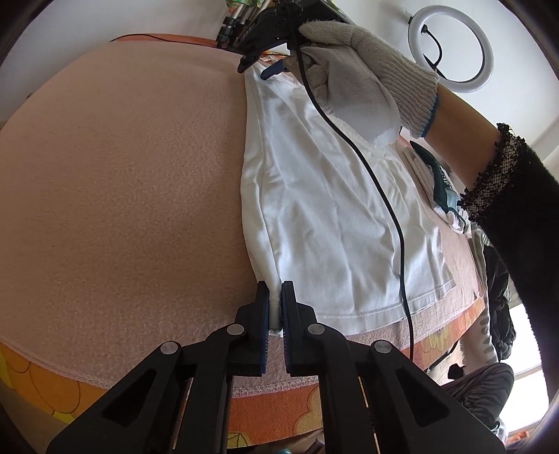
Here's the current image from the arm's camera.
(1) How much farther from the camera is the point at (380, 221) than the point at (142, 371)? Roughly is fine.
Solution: 178 mm
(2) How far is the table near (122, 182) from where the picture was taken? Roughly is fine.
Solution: 122 mm
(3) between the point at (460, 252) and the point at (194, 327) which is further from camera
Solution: the point at (460, 252)
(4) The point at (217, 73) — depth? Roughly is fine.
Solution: 248 mm
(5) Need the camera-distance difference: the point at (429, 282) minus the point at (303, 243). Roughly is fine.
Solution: 74 mm
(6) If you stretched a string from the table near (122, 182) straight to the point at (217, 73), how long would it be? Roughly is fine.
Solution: 238 mm
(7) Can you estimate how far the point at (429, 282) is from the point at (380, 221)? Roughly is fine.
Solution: 120 mm
